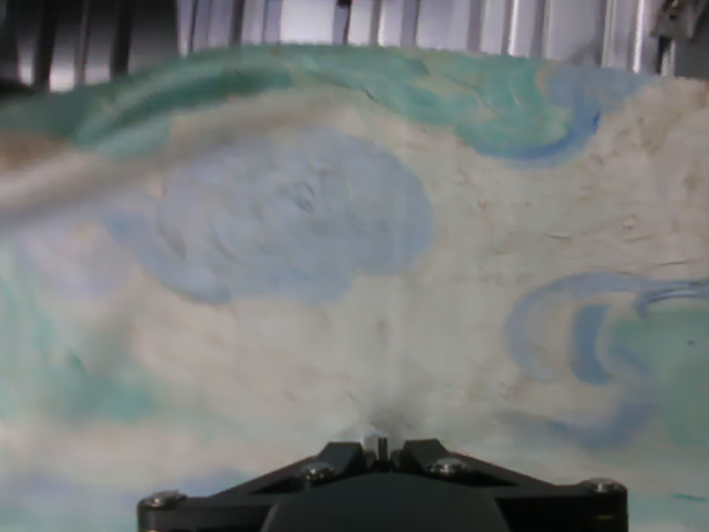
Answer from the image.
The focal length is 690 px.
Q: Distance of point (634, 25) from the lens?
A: 16.2 in
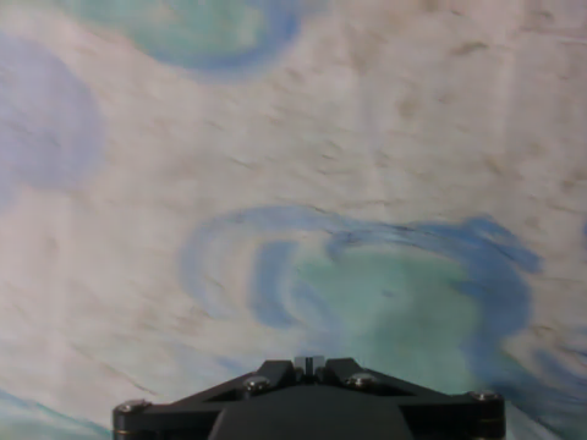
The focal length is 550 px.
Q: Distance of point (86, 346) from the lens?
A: 12.5 in
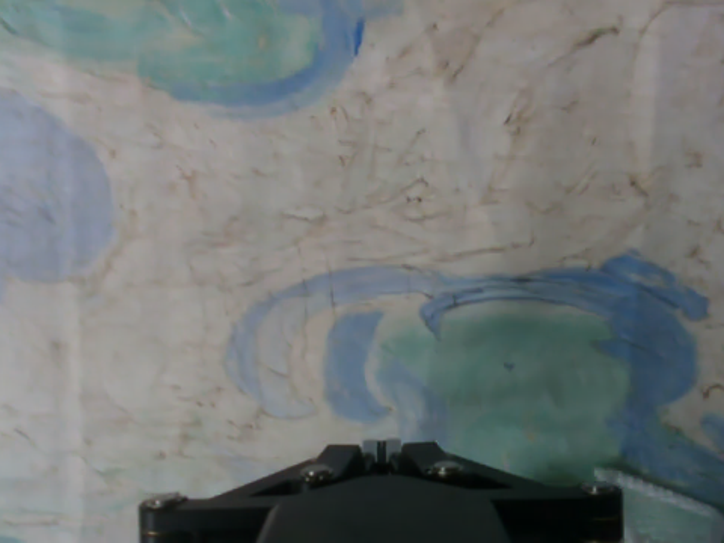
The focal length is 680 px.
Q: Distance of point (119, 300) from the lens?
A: 11.1 in
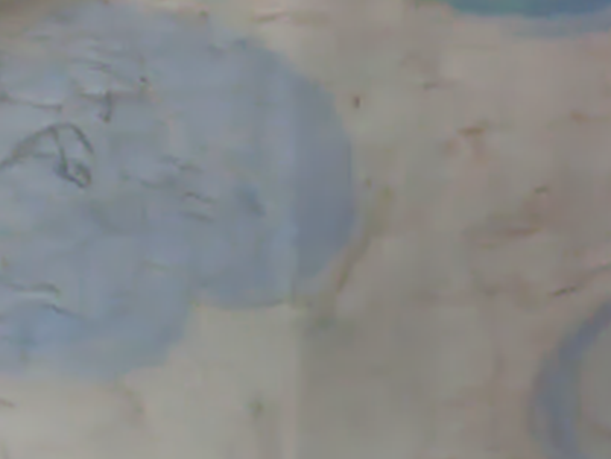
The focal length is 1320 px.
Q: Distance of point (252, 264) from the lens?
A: 13.5 in
